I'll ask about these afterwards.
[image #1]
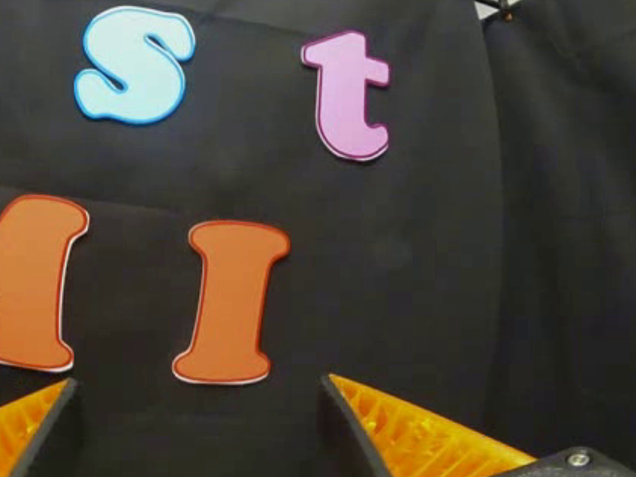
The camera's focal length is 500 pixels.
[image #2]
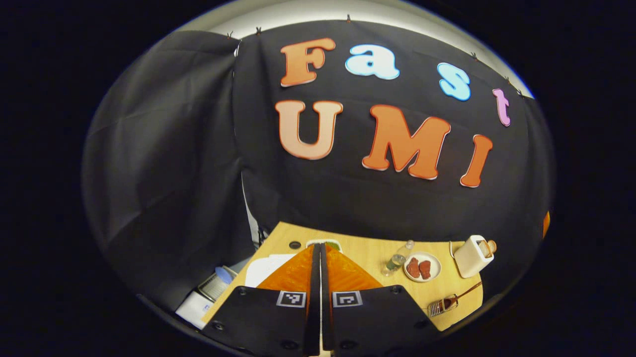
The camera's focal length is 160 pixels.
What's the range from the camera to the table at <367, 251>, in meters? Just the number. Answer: 0.66
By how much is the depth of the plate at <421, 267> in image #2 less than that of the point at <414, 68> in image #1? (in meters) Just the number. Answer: 0.53
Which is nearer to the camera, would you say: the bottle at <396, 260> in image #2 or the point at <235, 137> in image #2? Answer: bottle at <396, 260> in image #2
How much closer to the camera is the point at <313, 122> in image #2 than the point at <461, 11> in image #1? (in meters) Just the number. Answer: 0.48
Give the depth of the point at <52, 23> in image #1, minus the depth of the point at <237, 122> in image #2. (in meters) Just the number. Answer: -0.13
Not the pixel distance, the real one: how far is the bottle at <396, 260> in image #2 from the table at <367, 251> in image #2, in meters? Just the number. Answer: 0.23
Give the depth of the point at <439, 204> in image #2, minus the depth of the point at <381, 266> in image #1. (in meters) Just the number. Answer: -0.32
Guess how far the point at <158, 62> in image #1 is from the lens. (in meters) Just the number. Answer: 0.75
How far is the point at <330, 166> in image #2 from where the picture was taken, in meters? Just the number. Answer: 0.71
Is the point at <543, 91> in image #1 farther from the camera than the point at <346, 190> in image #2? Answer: Yes.
